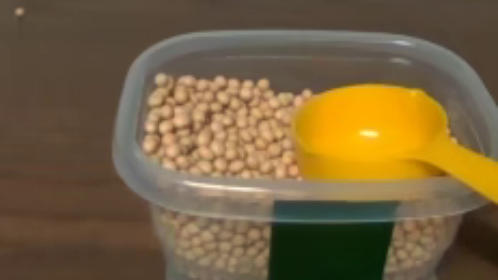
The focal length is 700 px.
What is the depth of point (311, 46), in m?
0.343
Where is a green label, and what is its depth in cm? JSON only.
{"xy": [328, 257], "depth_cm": 27.7}
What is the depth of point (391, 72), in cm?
34.1
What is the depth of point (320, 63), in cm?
34.4
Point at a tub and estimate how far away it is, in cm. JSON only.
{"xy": [223, 194], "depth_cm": 25.2}
